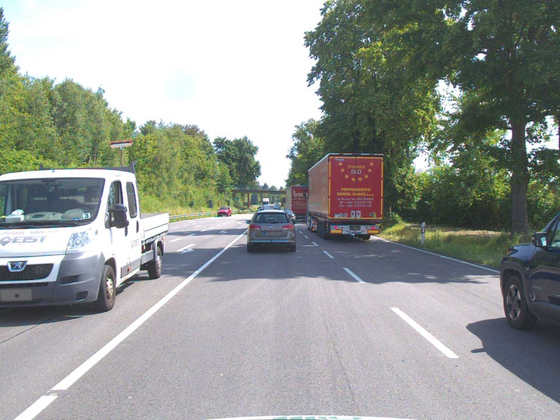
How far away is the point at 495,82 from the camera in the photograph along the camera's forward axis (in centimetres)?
1803

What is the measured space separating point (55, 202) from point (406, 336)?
20.9 ft

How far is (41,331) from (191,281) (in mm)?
4988

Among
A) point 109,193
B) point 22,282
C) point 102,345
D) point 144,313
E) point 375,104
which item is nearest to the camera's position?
point 102,345

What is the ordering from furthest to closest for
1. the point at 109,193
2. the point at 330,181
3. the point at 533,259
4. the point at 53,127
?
1. the point at 53,127
2. the point at 330,181
3. the point at 109,193
4. the point at 533,259

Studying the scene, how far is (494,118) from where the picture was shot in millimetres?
24296

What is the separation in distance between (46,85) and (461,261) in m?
61.4

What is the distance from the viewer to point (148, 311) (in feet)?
27.8

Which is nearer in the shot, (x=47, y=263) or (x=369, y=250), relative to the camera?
(x=47, y=263)

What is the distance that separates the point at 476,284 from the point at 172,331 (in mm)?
7021

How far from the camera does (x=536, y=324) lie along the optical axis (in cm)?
696

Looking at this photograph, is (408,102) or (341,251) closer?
(341,251)

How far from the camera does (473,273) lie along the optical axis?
13.8 meters

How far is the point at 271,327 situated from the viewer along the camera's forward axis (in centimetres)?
731

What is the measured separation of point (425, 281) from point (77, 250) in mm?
7327

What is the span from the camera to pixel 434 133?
129 ft

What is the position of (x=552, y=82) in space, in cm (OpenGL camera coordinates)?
(941, 422, -1940)

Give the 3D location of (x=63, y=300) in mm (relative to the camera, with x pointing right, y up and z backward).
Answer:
(-2934, -1163, -7701)

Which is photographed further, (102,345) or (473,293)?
(473,293)

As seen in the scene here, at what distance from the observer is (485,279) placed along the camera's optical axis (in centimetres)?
1258

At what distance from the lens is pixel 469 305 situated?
9.03 meters

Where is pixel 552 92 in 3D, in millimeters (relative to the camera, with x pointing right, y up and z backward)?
(9494, 3894, -19581)

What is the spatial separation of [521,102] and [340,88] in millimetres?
27870
